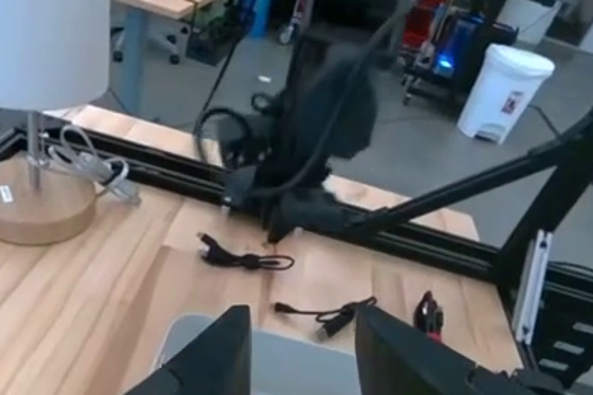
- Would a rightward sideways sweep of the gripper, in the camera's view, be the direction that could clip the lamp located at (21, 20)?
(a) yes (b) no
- b
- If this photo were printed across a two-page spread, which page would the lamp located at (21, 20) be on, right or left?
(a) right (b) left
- b
